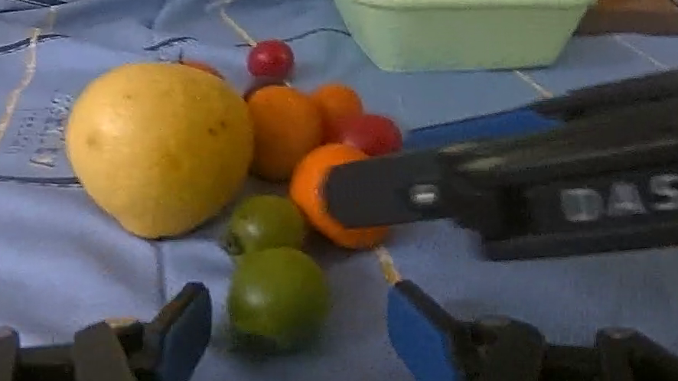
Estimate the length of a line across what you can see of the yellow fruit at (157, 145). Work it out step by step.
True size ≈ 6.0 cm
Edge pixels: (98, 205), (223, 80)
Size in the image = √((223 − 98)² + (205 − 80)²) = 177 px
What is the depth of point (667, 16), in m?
0.502
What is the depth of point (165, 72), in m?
0.183
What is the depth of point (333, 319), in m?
0.172
